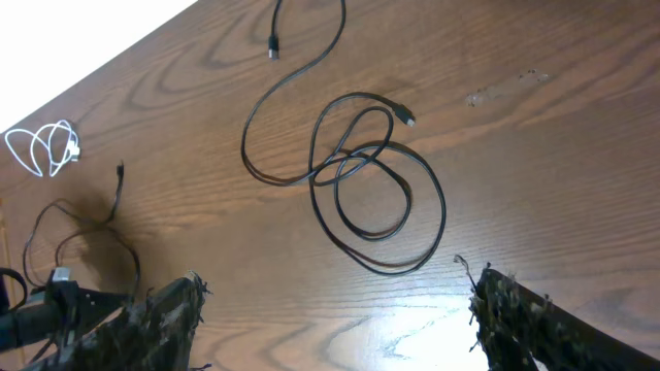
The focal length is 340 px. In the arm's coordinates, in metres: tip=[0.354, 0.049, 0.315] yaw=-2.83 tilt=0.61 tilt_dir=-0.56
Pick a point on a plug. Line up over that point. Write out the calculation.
Plug: pixel (274, 46)
Where the gripper would land: (442, 221)
Offset right in the picture: about -0.223 m
Offset up in the picture: about 0.237 m
Picture right, in the arm's axes = (cos(yaw), sin(yaw)) = (cos(-2.83), sin(-2.83)) = (-0.952, -0.307)
Picture up, in the arm's axes = (-sin(yaw), cos(yaw)) = (0.307, -0.952)
Move = offset right * picture right + offset up * picture up = -0.223 * (-0.952, -0.307) + 0.237 * (0.307, -0.952) = (0.285, -0.157) m
New position = tip + move = (0.354, 0.049) + (0.285, -0.157) = (0.639, -0.108) m
Length of the move = sqrt(0.285^2 + (-0.157)^2) = 0.325 m
Lined up before moving (within 0.02 m)? 0.325 >= 0.02, so no
